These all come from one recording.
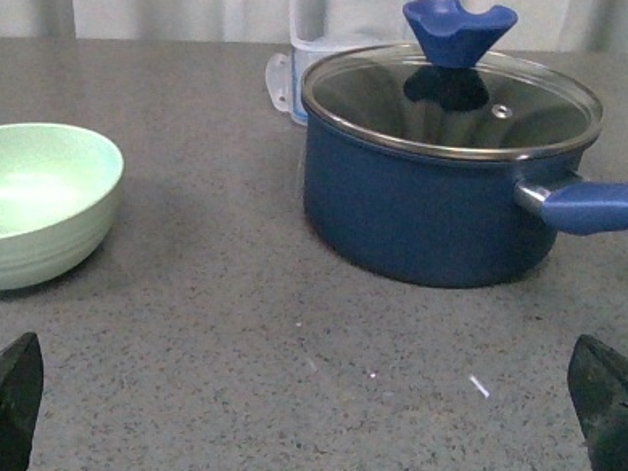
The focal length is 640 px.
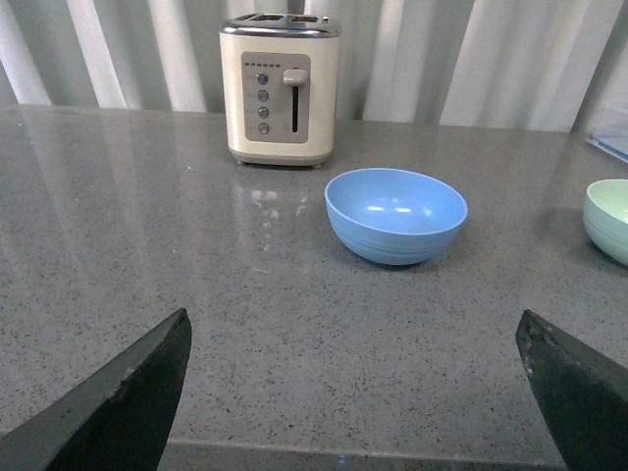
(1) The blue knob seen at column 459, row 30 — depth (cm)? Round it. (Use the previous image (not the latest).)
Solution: Roughly 35 cm from the viewpoint.
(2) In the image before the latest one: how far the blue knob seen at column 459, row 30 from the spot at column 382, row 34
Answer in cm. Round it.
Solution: Estimated: 42 cm.
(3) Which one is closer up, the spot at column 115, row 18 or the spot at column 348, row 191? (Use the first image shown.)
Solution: Looks like the spot at column 348, row 191.
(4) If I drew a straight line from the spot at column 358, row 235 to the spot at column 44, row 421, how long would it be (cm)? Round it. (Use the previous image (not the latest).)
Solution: Around 19 cm.
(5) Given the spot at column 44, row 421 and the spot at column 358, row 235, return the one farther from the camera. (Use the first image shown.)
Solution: The spot at column 358, row 235, by depth.
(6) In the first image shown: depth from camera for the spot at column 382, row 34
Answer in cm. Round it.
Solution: About 75 cm.
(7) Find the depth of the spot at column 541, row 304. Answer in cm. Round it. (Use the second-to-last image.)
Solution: It's 37 cm away.
